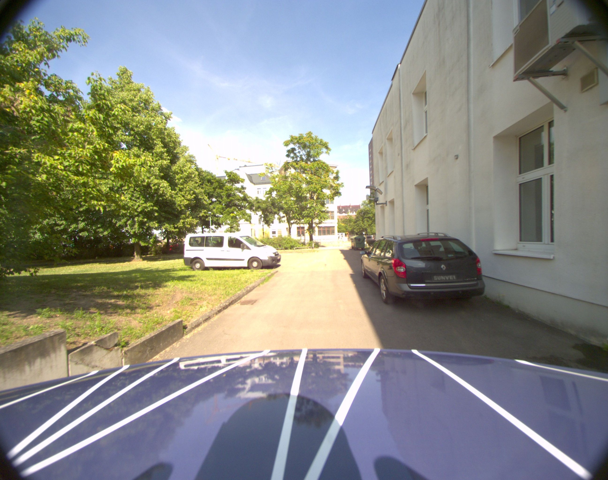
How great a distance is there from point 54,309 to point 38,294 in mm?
1597

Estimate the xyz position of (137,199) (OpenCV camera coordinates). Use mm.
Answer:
(-11427, -2924, 14584)

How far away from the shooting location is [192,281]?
305 inches

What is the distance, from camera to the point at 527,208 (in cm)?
415

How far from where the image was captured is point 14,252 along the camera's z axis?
4.49 metres

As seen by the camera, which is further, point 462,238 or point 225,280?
point 225,280

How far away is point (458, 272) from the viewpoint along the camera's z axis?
146 inches

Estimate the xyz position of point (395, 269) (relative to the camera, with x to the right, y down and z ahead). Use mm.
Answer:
(1677, 505, 3986)

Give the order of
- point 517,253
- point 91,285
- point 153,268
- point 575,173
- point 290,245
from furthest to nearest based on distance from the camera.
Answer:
1. point 290,245
2. point 153,268
3. point 91,285
4. point 517,253
5. point 575,173

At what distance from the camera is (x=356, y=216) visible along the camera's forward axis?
6634 centimetres

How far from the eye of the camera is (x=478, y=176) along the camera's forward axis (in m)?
4.58

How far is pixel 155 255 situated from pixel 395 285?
1106 inches

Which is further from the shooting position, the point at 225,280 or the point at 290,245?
the point at 290,245

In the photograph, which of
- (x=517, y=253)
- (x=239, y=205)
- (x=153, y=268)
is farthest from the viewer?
(x=239, y=205)

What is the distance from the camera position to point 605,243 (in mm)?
2481

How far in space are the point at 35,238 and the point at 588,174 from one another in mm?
9570

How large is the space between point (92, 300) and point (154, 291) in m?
1.51

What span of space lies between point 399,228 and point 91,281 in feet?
38.6

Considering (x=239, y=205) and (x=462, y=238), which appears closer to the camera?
(x=462, y=238)

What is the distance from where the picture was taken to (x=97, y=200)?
3742 millimetres

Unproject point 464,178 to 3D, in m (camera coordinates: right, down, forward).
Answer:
(3.64, -1.47, 4.89)

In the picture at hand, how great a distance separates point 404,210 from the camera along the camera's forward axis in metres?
9.15

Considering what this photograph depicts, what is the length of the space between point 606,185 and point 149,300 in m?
7.92
